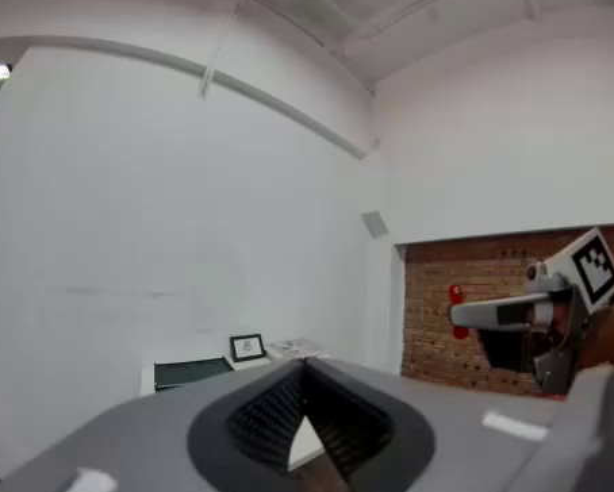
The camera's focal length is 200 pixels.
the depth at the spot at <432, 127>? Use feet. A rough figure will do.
5 feet
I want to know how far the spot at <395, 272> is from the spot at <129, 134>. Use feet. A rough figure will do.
6 feet
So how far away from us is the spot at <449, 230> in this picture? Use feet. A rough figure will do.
4 feet
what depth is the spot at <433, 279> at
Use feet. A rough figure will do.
4 feet
